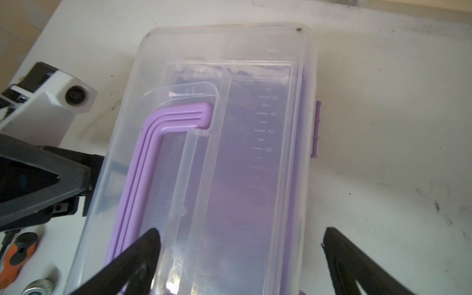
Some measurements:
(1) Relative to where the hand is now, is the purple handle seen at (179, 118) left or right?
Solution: left
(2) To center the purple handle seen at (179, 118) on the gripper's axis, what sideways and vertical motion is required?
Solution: left 4.1 centimeters / up 5.1 centimeters
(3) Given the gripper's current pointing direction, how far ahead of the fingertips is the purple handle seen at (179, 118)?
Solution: roughly 4.8 centimeters
